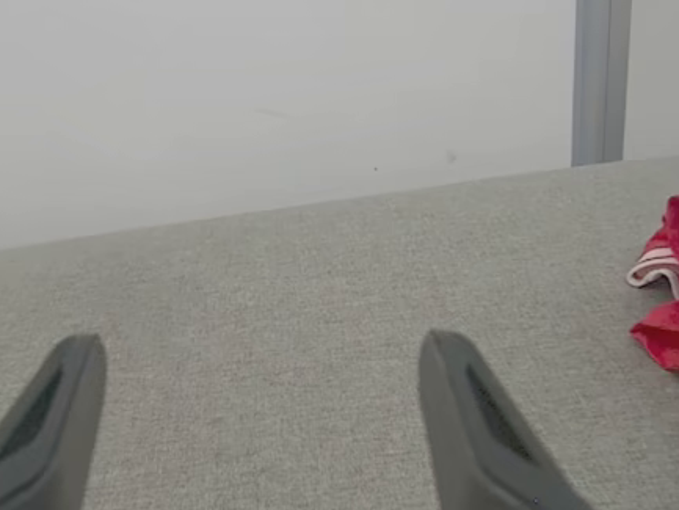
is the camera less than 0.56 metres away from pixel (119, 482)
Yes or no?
Yes.
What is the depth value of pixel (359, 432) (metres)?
0.290
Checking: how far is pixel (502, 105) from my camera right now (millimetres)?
673
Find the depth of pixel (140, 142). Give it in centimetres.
64.5
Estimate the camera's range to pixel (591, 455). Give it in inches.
10.8
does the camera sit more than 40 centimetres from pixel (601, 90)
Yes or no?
Yes.
